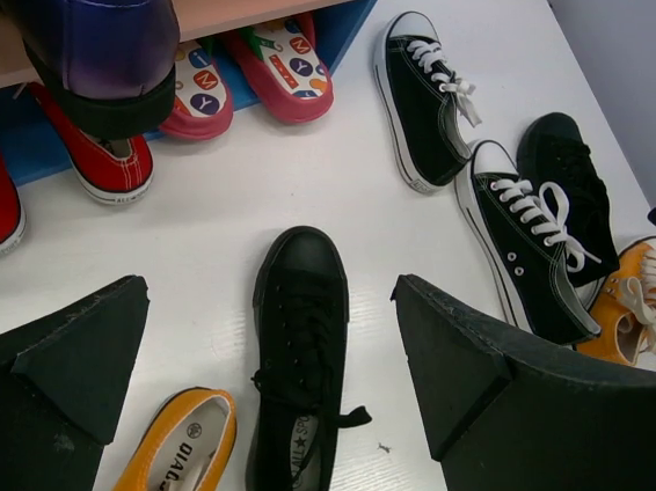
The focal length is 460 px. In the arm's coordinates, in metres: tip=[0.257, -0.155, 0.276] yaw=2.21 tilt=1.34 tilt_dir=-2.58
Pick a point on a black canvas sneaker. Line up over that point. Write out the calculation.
Black canvas sneaker: at (422, 93)
Where the gripper would land: (184, 382)
Error right in the image ≈ 0.233 m
Error up in the image ≈ 0.317 m
Image right, in the arm's axes = (cos(yaw), sin(yaw)) = (cos(2.21), sin(2.21)) = (-0.597, 0.803)
Image up, in the arm's axes = (-sin(yaw), cos(yaw)) = (-0.803, -0.597)
Move = error right × image right + error up × image up = 0.233 × (-0.597, 0.803) + 0.317 × (-0.803, -0.597) = (-0.394, -0.002) m
Target = tip + move = (0.257, -0.155) + (-0.394, -0.002) = (-0.137, -0.157) m
Length of the move = √((-0.394)² + (-0.002)²) = 0.394 m
Already lined up (within 0.02 m)? 0.394 ≥ 0.02, so no
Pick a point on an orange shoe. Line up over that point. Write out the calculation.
Orange shoe: at (177, 463)
Where the gripper would land: (184, 382)
Error right in the image ≈ -0.002 m
Error up in the image ≈ -0.061 m
Image right, in the arm's axes = (cos(yaw), sin(yaw)) = (cos(2.21), sin(2.21)) = (-0.597, 0.803)
Image up, in the arm's axes = (-sin(yaw), cos(yaw)) = (-0.803, -0.597)
Move = error right × image right + error up × image up = -0.002 × (-0.597, 0.803) + (-0.061) × (-0.803, -0.597) = (0.050, 0.035) m
Target = tip + move = (0.257, -0.155) + (0.050, 0.035) = (0.307, -0.120) m
Length of the move = √(0.050² + 0.035²) = 0.061 m
Already lined up (within 0.02 m)? 0.061 ≥ 0.02, so no
